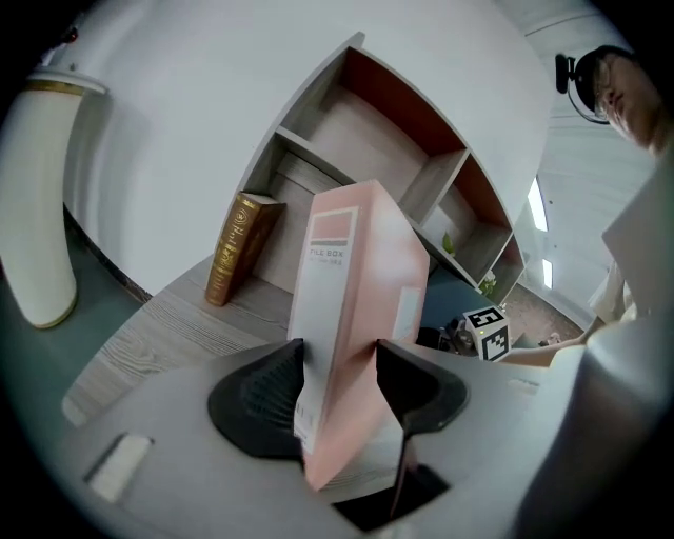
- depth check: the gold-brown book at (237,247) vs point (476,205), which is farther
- Point (476,205).
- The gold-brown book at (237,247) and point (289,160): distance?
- Approx. 0.225 m.
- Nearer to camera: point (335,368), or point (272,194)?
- Point (335,368).
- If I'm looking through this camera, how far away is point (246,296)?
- Approx. 0.344 m.
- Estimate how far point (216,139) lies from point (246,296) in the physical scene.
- Approx. 0.401 m.
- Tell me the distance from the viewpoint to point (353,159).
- Approx. 0.336 m.
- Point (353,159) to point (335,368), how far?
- Approx. 0.406 m.
